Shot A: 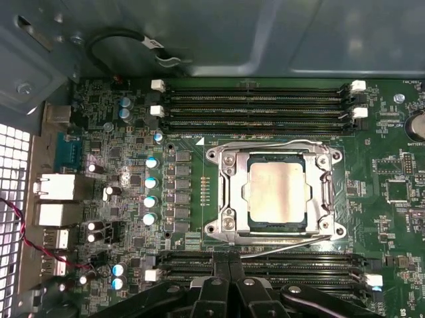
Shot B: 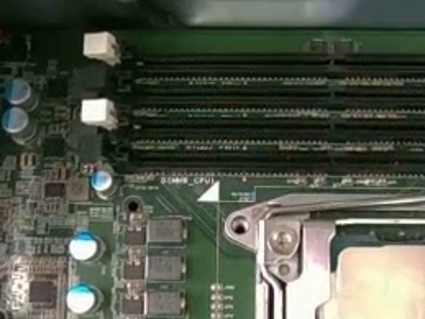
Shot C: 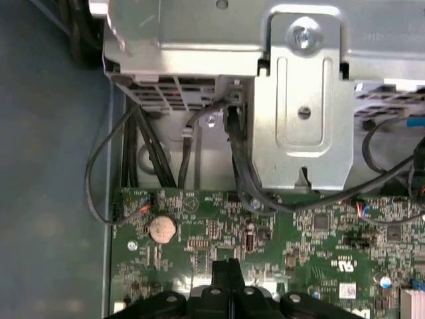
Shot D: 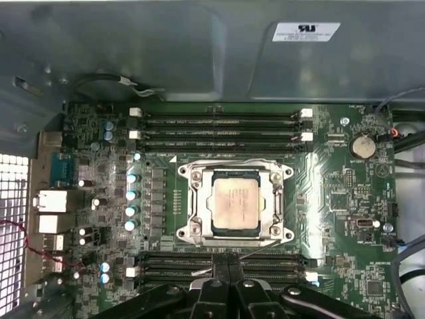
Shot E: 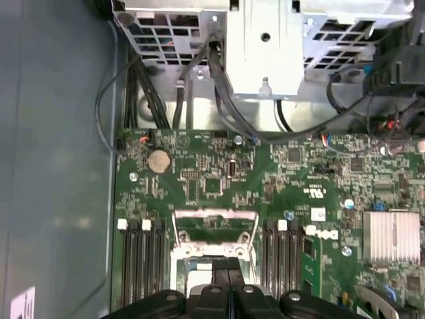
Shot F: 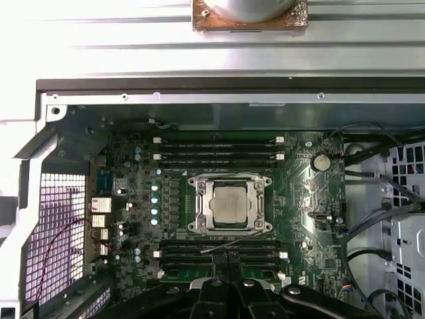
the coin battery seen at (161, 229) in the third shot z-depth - 19.9 centimeters.
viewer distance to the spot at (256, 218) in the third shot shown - 20.5 centimeters.
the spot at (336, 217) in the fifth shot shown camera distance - 23.8 centimeters.
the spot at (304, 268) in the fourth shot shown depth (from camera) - 21.9 centimeters.
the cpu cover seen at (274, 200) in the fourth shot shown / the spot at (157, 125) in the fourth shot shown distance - 12.2 centimeters.
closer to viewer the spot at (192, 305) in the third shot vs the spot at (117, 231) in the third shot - The spot at (192, 305) in the third shot.
